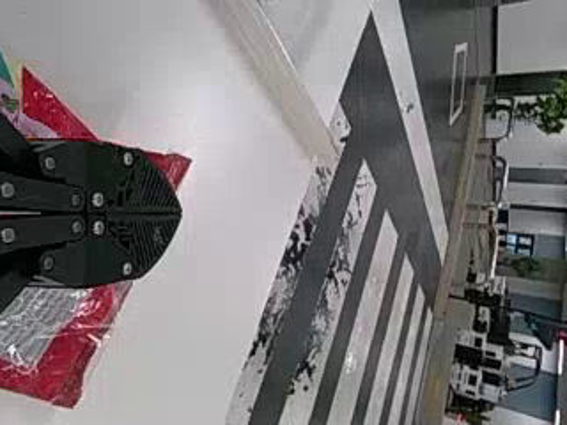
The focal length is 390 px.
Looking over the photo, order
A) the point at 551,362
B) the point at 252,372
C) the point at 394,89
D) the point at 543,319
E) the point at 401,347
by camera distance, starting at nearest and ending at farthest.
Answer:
the point at 252,372, the point at 394,89, the point at 401,347, the point at 543,319, the point at 551,362

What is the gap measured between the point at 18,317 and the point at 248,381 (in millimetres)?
1726

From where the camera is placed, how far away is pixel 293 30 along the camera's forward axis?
0.49 metres

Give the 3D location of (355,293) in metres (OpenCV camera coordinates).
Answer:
(0.543, 0.609, 2.897)

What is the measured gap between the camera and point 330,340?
2592 millimetres

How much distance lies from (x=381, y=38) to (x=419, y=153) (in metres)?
1.61

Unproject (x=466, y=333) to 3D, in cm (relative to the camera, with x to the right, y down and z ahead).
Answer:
(387.3, 256.5, 798.3)

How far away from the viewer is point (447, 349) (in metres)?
6.57

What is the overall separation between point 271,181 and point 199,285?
0.532ft

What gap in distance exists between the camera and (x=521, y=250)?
1268.5 cm

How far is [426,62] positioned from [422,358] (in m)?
3.99

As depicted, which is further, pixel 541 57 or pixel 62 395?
pixel 541 57

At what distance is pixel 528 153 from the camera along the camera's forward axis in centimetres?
1187.8

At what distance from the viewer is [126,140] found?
31.0 centimetres

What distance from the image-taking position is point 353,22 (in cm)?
65.0

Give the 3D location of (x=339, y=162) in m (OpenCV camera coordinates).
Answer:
(0.353, -0.319, 2.418)

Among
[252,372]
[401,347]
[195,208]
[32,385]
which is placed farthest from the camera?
[401,347]

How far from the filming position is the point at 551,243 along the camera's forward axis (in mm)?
12299

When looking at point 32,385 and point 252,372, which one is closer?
point 32,385

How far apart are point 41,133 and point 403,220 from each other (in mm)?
3842

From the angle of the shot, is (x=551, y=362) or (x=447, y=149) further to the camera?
(x=551, y=362)

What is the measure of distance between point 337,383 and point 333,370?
0.16m

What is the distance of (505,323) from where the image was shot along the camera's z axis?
8.46 meters
